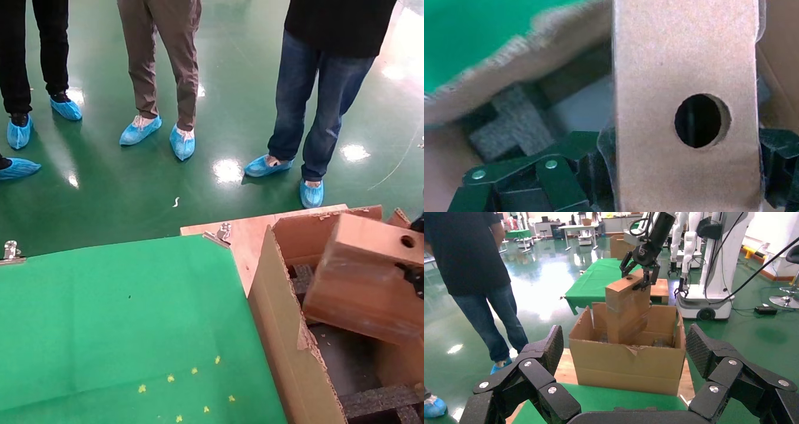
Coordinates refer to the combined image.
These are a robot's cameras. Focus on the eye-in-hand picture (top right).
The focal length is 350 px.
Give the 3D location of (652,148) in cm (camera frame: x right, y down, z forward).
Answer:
(1.4, 1.4, 11.8)

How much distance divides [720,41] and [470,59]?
48.4cm

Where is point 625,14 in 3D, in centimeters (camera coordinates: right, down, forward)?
(0.5, -3.1, 11.9)

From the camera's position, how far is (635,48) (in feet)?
0.39

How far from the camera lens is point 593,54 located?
0.56m

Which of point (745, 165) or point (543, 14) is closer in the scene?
point (745, 165)

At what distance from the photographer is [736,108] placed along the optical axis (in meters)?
0.12

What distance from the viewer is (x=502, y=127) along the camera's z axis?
0.46 meters

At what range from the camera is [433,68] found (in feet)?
1.76

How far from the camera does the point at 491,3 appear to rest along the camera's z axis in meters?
0.54

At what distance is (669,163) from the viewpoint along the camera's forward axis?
0.387 ft

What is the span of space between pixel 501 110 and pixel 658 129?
1.231ft

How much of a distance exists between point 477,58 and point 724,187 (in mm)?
489

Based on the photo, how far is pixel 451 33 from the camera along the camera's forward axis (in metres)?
0.54

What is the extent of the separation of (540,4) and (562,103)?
0.15 m

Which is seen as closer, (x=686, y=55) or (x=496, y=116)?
(x=686, y=55)
